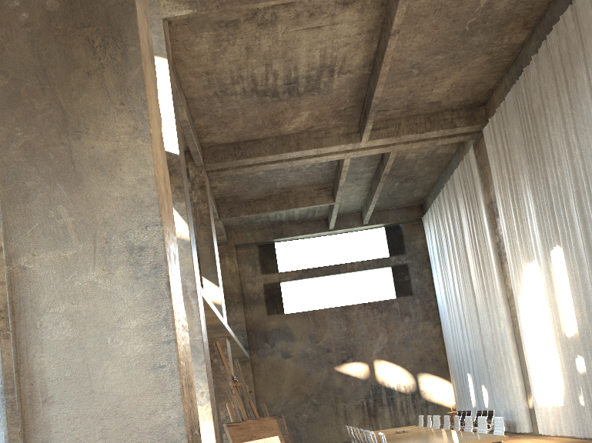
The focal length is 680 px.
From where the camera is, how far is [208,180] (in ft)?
67.5

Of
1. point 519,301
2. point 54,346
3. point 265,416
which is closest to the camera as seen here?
point 54,346

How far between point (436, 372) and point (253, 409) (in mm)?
24106

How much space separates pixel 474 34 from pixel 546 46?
160 centimetres

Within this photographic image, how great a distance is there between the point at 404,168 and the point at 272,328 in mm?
8556

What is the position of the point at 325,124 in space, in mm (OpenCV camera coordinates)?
(802, -2663, 19758)

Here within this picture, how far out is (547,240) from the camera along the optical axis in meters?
16.3

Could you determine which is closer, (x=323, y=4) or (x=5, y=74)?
(x=5, y=74)

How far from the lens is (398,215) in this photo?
2891cm

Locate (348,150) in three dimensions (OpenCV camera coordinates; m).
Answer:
(1.52, -2.05, 20.59)

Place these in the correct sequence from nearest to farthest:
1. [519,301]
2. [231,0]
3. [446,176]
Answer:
[231,0] < [519,301] < [446,176]

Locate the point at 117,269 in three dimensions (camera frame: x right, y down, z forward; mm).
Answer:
(-1188, 315, 4451)

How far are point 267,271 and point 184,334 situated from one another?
23.9 m

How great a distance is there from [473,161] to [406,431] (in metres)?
9.64

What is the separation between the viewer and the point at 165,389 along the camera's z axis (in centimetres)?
423

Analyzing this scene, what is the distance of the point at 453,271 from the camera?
24.6 meters

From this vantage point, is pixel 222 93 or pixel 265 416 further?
pixel 222 93

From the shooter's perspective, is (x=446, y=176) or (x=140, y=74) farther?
(x=446, y=176)

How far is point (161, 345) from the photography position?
4.32 meters

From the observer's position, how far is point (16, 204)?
4.57 metres

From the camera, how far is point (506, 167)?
18495mm

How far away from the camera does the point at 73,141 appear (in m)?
4.69

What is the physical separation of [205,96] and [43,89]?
40.7 feet
